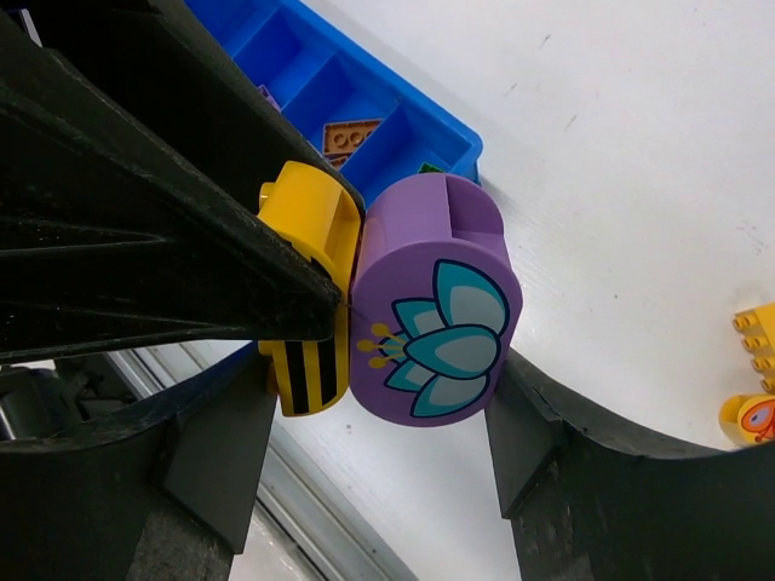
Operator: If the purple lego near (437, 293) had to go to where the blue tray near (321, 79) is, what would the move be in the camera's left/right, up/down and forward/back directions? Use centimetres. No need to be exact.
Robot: left by 8 / up by 19 / forward by 32
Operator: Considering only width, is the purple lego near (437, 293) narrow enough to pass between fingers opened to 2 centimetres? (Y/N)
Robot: N
